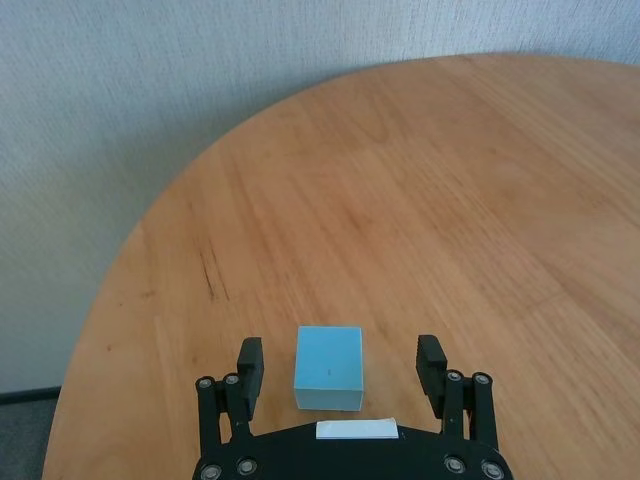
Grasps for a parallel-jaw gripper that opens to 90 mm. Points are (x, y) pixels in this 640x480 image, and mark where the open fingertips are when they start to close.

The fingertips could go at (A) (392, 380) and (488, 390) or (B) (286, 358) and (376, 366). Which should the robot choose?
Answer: B

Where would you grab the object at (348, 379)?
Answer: [[277, 374], [382, 375]]

